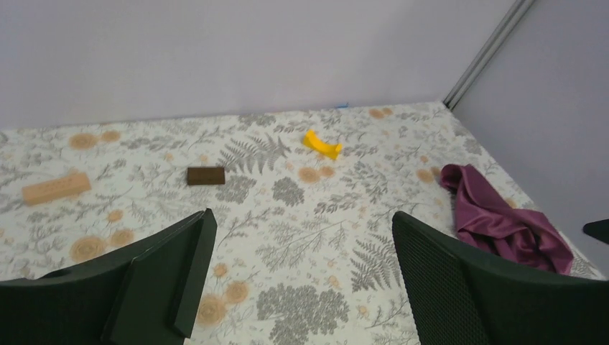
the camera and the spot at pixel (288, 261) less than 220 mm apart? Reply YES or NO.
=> NO
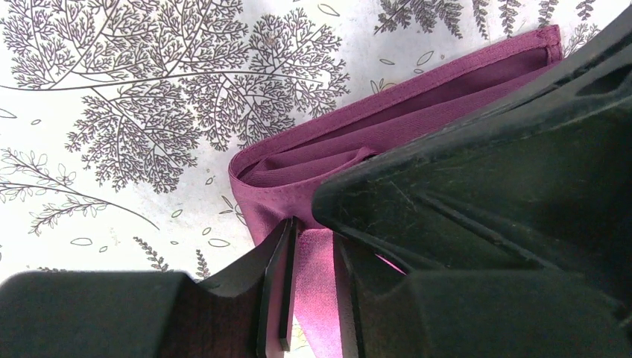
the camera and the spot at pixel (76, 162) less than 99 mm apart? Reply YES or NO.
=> NO
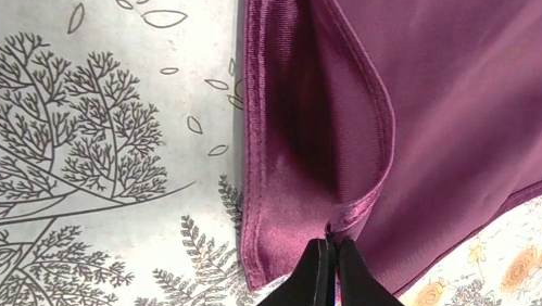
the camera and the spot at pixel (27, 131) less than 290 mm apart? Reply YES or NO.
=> YES
